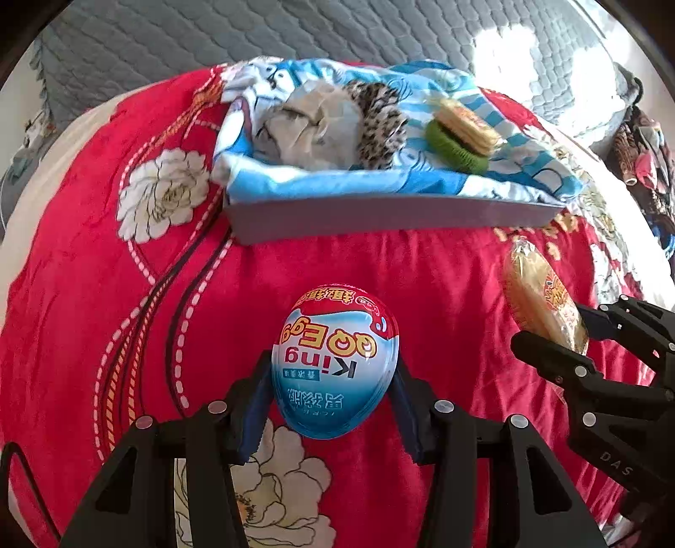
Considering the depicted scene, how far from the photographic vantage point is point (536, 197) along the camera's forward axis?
17.0 centimetres

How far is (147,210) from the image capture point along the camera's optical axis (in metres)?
0.160

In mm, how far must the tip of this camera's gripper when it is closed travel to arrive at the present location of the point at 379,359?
43

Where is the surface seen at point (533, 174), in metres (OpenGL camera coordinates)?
(0.212, 0.119, -0.193)

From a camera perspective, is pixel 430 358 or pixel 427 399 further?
pixel 430 358

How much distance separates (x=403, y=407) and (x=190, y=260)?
14.9 centimetres

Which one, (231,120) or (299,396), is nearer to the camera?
(299,396)

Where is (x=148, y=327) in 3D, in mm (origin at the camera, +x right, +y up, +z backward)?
(-110, -23, -127)

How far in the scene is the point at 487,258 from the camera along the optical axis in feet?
0.582

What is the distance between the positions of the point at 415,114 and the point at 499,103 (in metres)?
0.254

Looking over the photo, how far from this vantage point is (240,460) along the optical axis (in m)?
0.061

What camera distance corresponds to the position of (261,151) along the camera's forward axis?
0.569 feet

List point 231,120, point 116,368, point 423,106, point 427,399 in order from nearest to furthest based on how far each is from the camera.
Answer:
point 427,399 → point 116,368 → point 231,120 → point 423,106

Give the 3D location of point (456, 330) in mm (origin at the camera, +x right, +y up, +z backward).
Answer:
(79, -27, -152)

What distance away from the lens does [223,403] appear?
3.02 inches

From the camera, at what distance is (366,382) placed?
3.48 inches

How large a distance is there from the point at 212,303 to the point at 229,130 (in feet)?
0.389

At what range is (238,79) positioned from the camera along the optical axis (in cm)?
18.9

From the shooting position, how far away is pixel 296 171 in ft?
0.415

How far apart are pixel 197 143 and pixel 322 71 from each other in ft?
0.564

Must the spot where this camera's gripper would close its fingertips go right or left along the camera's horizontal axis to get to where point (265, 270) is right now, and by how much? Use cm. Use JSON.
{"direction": "left", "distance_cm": 4.1}

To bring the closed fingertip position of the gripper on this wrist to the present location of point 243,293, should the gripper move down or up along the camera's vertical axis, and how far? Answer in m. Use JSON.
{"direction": "up", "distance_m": 0.032}

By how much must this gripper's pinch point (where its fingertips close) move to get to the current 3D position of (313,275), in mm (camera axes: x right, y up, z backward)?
(-11, 43, -30)

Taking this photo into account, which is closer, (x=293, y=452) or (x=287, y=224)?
(x=293, y=452)

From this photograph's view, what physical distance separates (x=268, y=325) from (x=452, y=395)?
0.116 metres

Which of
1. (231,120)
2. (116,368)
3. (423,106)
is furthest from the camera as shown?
(423,106)

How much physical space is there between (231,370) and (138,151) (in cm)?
23.6
